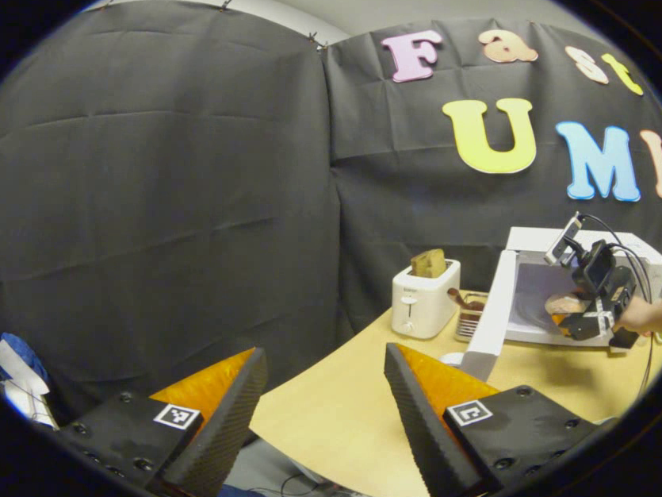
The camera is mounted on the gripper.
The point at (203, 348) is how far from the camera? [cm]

roughly 64.5 cm

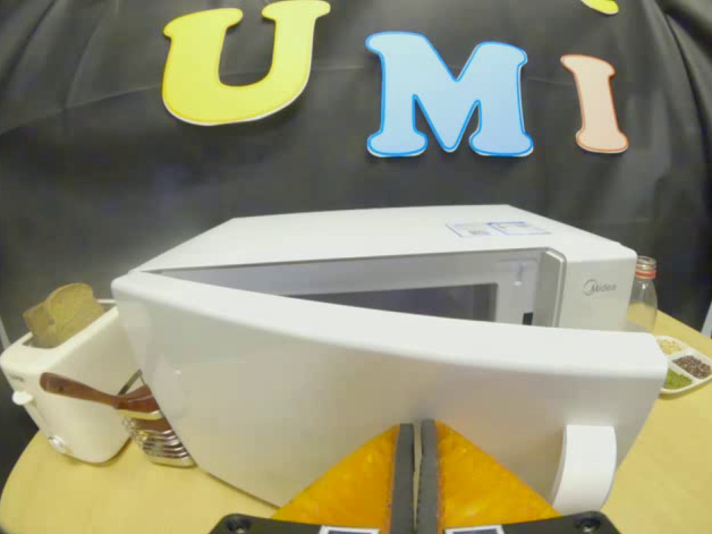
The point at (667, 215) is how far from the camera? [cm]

roughly 69.9 cm

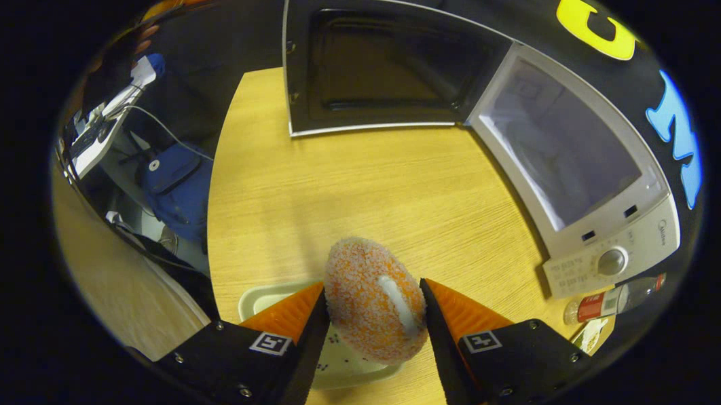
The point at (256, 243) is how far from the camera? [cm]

roughly 22.9 cm

